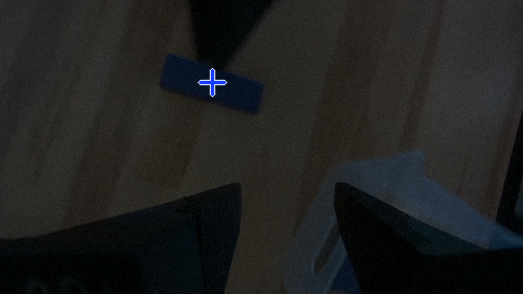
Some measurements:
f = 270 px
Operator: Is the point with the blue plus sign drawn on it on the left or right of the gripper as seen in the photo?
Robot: left
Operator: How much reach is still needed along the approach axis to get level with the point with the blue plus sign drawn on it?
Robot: 10.8 cm
